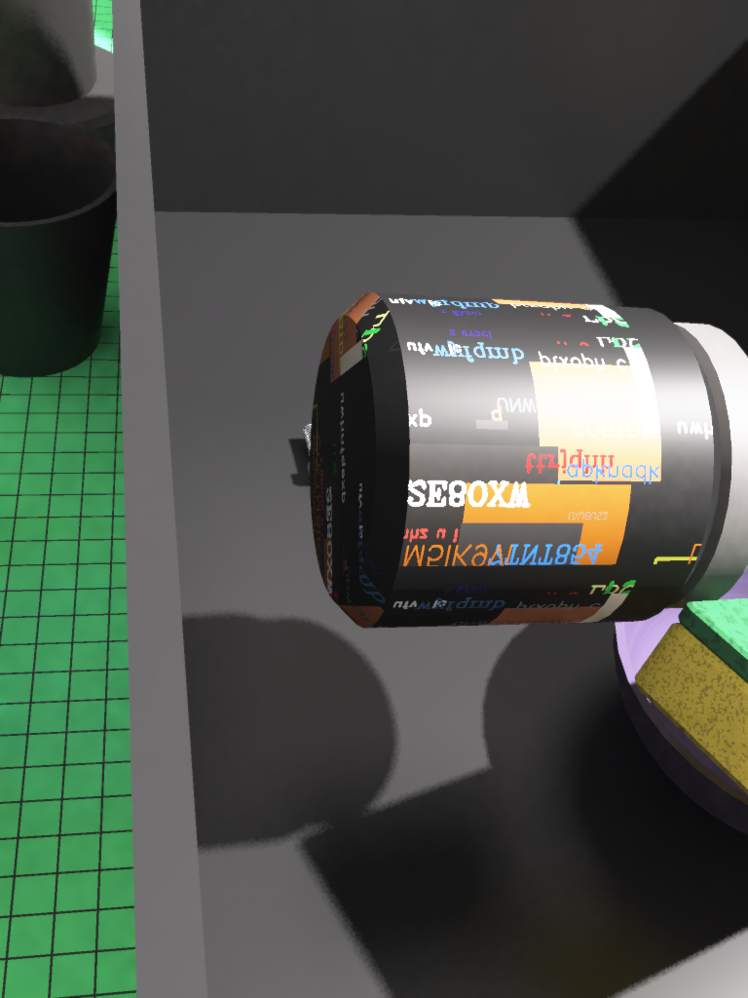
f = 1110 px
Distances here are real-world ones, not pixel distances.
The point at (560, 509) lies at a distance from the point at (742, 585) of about 0.19 metres.
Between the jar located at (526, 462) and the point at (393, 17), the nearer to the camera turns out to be the jar located at (526, 462).
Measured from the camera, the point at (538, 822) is 0.36 metres away.
